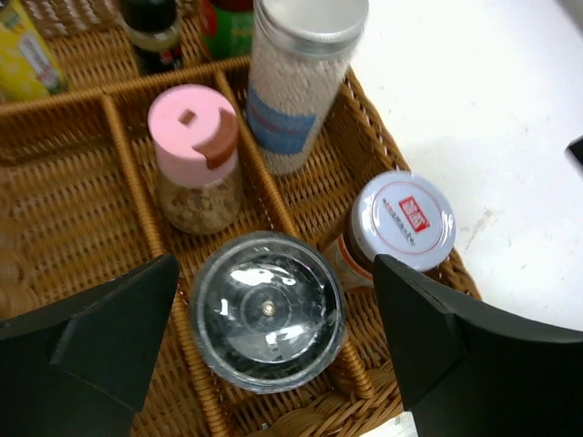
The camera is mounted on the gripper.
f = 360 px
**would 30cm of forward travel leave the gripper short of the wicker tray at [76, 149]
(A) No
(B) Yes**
A

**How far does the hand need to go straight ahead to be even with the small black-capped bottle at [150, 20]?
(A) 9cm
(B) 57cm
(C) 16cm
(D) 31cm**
C

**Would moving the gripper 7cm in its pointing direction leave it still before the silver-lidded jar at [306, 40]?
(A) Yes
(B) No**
A

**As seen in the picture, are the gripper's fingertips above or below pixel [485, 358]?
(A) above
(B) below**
A

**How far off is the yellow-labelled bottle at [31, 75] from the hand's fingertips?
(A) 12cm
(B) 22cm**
B

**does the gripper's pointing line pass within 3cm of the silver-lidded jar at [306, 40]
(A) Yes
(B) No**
B

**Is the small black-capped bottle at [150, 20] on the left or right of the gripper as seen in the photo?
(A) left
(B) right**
A

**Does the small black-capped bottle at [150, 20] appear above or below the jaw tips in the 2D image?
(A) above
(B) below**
A

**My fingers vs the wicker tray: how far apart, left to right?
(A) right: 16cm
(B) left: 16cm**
B

